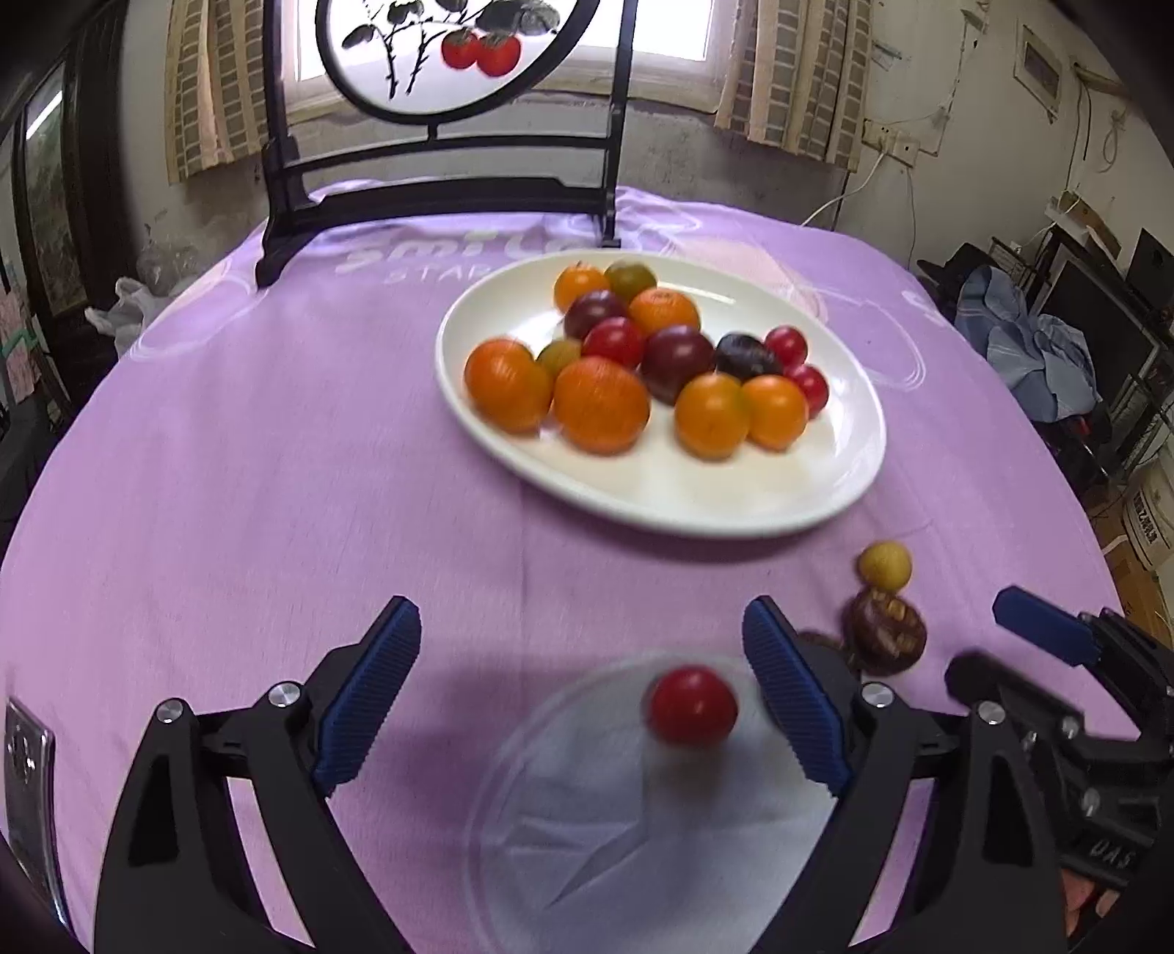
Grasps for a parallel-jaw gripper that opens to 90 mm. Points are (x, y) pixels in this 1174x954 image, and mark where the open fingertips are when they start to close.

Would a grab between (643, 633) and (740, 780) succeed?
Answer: Yes

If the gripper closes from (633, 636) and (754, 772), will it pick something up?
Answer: Yes

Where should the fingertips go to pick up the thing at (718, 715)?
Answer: [[655, 647], [721, 771]]

